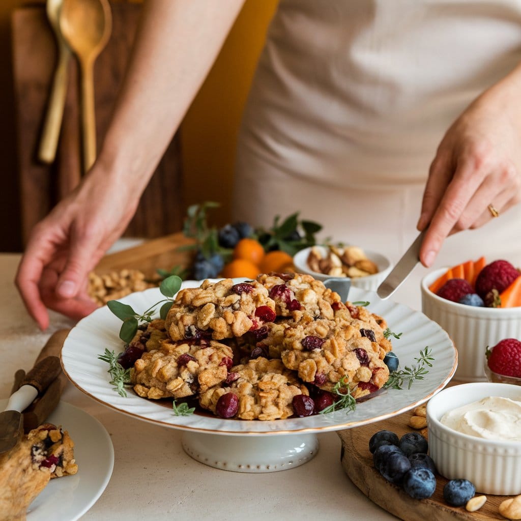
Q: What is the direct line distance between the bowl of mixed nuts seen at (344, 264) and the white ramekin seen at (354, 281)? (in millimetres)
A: 40 millimetres
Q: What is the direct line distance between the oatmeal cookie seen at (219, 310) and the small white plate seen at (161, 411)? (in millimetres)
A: 88 millimetres
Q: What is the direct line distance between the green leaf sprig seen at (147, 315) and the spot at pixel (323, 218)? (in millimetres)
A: 483 millimetres
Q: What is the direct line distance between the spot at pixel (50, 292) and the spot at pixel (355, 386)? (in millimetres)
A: 395 millimetres
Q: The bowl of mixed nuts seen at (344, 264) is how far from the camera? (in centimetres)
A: 98.3 centimetres
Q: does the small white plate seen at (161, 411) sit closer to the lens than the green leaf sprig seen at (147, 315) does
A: yep
